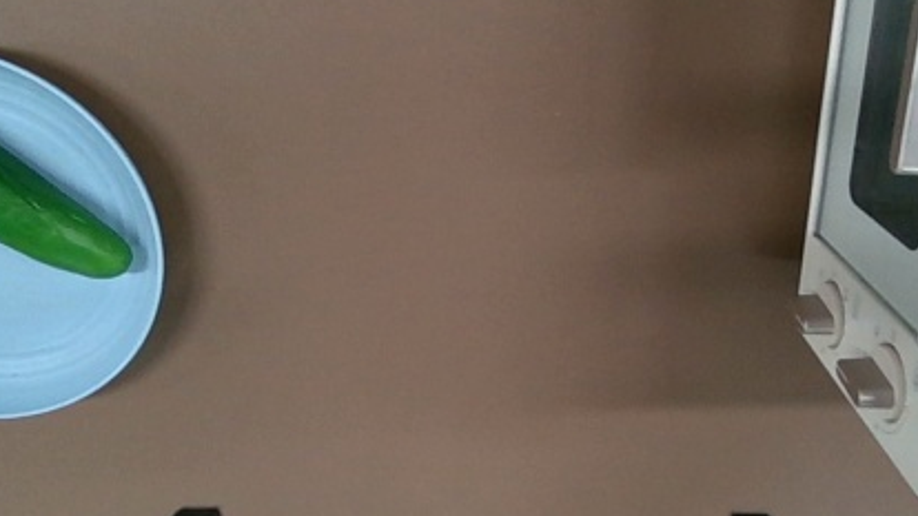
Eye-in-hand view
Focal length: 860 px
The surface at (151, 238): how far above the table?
15 millimetres

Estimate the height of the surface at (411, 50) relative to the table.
0 millimetres

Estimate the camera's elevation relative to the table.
492 millimetres

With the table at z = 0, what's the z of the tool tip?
363 millimetres

